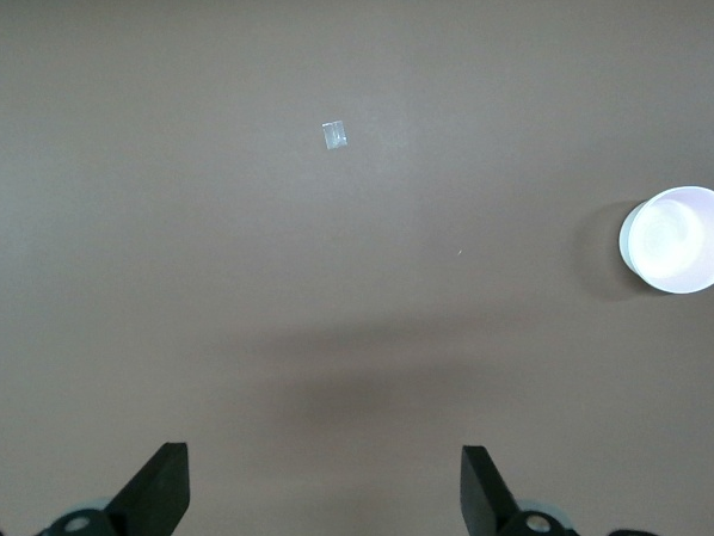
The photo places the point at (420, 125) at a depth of 54.7 centimetres.
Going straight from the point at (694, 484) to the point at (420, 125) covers 57.3 centimetres.
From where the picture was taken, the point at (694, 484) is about 58.5 centimetres away.
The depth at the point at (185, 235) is 57.2 centimetres.
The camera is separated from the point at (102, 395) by 60.2 centimetres.
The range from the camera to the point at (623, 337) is 56.9 centimetres.
